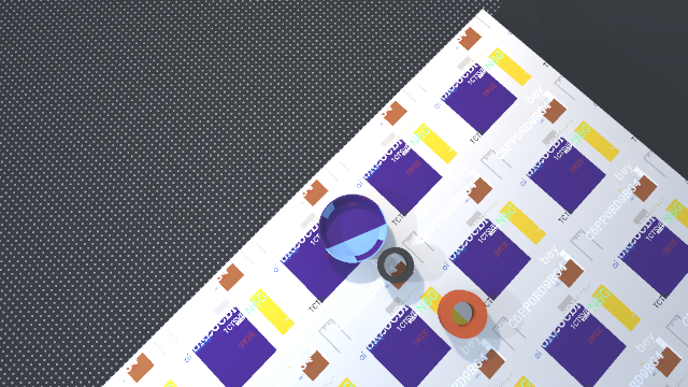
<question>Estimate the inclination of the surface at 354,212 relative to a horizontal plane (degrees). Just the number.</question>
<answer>0</answer>
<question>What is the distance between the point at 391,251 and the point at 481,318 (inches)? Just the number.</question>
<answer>5.7</answer>
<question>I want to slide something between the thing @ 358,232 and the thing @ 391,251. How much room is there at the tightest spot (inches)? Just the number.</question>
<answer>0.2</answer>
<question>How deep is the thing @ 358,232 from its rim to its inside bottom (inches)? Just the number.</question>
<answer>0.5</answer>
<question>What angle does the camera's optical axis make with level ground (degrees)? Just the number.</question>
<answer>81</answer>
